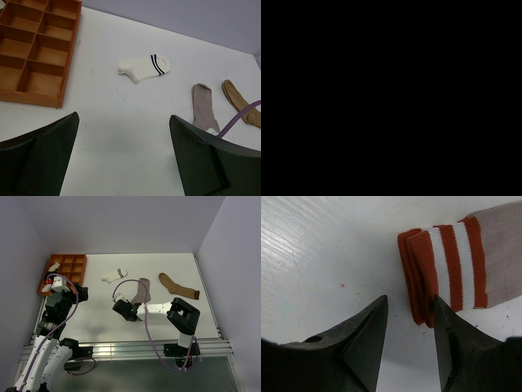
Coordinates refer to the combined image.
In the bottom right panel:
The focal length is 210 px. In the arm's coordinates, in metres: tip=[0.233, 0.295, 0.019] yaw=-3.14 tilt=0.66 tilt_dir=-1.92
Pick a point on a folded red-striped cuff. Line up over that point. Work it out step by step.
Folded red-striped cuff: pixel (443, 271)
Where the gripper would land: (407, 297)
Gap right in the picture ≈ 0.026 m
Gap up in the picture ≈ 0.019 m
Picture right, in the arm's axes = (cos(yaw), sin(yaw)) = (cos(-3.14), sin(-3.14)) = (-1.000, -0.002)
Picture up, in the arm's axes = (-sin(yaw), cos(yaw)) = (0.002, -1.000)
Move = gap right · picture right + gap up · picture up = 0.026 · (-1.000, -0.002) + 0.019 · (0.002, -1.000) = (-0.026, -0.019) m
New position = tip + move = (0.233, 0.295) + (-0.026, -0.019) = (0.207, 0.276) m
Distance to move = √((-0.026)² + (-0.019)²) = 0.032 m
Lined up before the move (within 0.02 m)? 0.032 ≥ 0.02, so no
